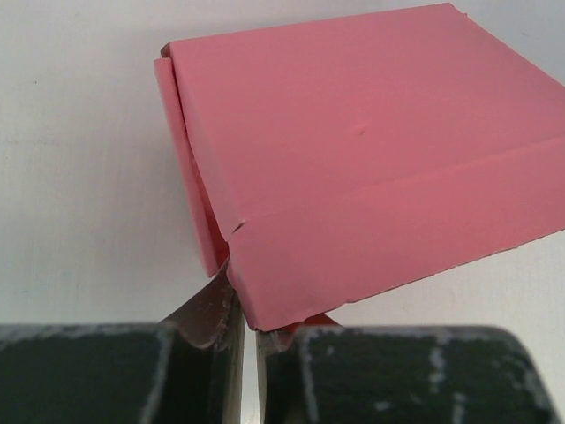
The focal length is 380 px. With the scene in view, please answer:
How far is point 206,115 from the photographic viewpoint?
0.108m

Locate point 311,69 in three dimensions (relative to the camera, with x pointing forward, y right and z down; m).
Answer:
(0.124, 0.009, -0.046)

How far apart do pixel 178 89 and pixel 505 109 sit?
10.4 cm

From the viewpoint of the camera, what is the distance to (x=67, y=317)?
146 millimetres

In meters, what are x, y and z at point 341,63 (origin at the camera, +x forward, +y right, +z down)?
(0.127, 0.019, -0.049)

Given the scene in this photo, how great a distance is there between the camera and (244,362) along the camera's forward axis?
16.2 cm

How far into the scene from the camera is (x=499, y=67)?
0.436ft

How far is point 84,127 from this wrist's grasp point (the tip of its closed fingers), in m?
0.092

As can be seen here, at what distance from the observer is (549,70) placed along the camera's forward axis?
0.234 m

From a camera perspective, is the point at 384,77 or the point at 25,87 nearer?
the point at 384,77

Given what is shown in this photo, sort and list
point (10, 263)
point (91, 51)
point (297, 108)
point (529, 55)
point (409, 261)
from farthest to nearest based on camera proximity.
point (529, 55), point (91, 51), point (10, 263), point (297, 108), point (409, 261)

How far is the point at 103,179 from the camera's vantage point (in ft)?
0.517

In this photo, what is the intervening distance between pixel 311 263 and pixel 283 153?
0.031 m

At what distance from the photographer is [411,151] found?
0.105 meters

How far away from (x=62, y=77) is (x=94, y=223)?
0.067 metres

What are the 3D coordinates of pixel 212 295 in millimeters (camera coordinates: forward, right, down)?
(96, -18, 21)

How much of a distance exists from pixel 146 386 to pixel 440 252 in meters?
0.080

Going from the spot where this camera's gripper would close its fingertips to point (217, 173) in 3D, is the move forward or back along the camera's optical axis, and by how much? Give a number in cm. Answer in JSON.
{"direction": "back", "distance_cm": 5.0}

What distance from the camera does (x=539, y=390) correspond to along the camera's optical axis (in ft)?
0.105

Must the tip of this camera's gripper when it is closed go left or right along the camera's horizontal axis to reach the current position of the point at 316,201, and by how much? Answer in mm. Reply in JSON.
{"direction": "right", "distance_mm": 21}

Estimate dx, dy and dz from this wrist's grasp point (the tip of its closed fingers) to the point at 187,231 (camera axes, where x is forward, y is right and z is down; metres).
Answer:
(0.015, -0.029, -0.010)

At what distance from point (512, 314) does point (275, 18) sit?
193 mm

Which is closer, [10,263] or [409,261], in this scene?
[409,261]

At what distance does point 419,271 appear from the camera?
0.298 ft

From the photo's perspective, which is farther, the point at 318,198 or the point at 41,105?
the point at 41,105

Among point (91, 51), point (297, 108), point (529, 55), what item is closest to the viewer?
point (297, 108)

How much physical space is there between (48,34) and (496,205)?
0.611ft
